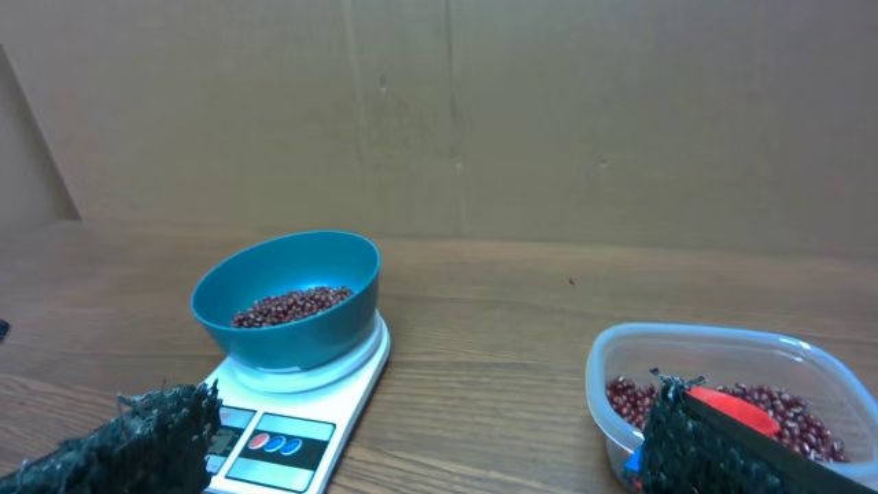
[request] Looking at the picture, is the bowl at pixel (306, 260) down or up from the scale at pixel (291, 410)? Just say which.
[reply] up
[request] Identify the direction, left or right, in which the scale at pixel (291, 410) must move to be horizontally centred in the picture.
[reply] right
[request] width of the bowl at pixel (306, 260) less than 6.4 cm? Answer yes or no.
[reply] no
